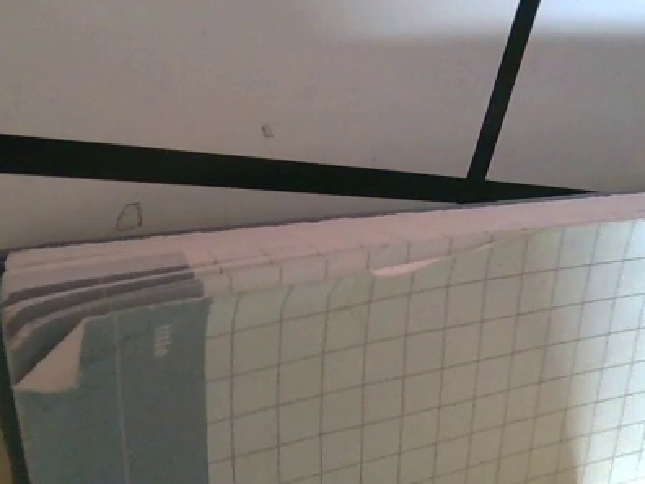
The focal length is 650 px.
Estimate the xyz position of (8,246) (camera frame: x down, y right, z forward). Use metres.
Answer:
(0.001, -0.033, 0.068)

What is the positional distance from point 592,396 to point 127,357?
0.059 m

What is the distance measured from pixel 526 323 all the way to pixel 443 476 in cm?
2.1

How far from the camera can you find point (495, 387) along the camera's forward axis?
0.249ft

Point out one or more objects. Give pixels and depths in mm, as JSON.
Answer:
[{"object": "notepad", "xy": [450, 409], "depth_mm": 74}]

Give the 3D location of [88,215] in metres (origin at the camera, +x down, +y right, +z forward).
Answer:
(-0.003, -0.026, 0.071)

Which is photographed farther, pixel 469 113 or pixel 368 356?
pixel 469 113

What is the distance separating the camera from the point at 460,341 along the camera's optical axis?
72mm

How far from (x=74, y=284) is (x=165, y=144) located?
1.9 centimetres

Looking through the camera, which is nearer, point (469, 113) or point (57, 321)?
point (57, 321)

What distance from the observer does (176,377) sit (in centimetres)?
6.0

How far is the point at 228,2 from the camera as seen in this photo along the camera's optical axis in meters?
0.070

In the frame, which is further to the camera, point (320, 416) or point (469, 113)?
point (469, 113)

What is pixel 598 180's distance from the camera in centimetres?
11.4

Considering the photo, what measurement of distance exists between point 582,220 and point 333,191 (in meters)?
0.031

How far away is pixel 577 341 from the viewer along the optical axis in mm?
79

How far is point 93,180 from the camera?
7.0 centimetres

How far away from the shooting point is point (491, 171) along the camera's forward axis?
0.100 meters
